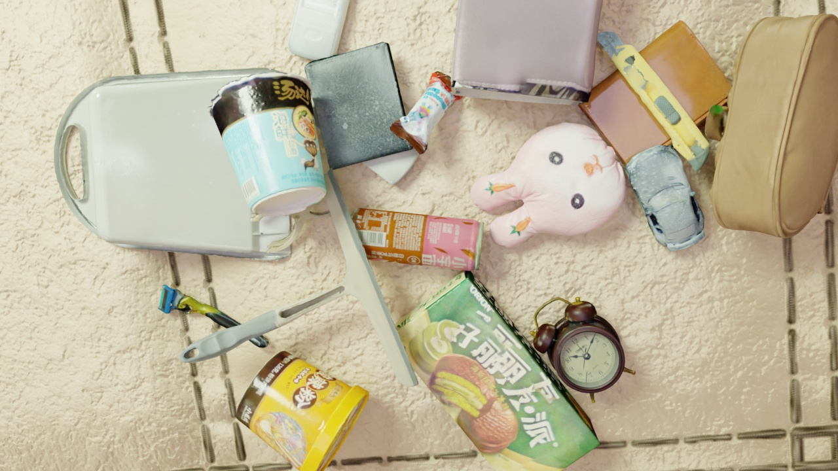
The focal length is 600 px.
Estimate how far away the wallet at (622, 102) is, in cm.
63.2
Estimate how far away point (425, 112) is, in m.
0.631
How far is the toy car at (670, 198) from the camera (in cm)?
63.0
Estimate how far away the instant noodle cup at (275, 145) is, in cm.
61.8
